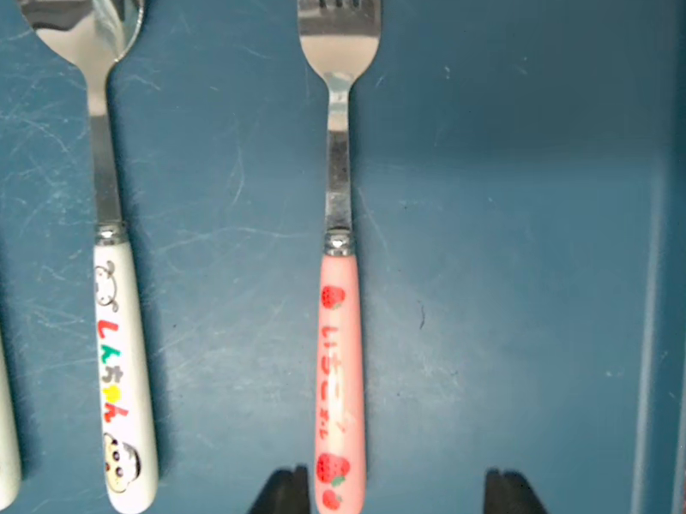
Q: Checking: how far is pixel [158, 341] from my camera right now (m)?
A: 0.195
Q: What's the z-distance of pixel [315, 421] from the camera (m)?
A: 0.185
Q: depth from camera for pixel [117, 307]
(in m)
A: 0.182
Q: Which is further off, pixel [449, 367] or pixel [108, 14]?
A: pixel [449, 367]
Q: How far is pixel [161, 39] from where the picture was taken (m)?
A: 0.169
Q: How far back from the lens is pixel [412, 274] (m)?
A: 0.178
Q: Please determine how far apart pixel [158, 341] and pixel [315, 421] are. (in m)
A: 0.056
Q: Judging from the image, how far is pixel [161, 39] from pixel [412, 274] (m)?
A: 0.099
